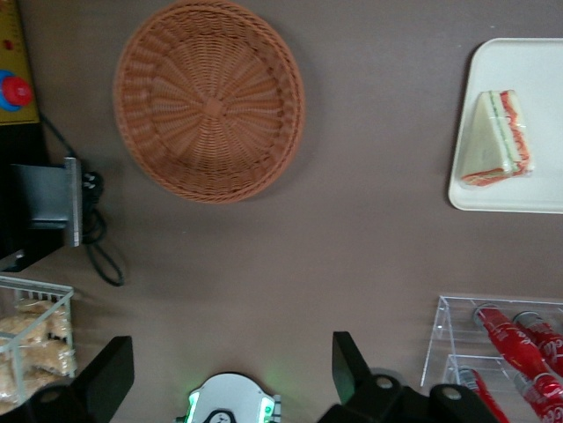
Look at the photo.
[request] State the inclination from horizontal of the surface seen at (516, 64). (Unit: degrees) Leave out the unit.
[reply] 1
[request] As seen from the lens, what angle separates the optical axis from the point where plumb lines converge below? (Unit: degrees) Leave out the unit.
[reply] 19
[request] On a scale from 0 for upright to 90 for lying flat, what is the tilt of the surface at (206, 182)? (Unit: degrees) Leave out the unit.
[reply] 44
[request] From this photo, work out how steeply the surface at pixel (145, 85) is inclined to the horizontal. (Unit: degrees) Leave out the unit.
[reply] 47
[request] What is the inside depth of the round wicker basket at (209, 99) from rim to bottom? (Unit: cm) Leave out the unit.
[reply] 4.7
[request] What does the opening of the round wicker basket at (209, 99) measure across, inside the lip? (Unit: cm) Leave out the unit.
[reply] 27.6
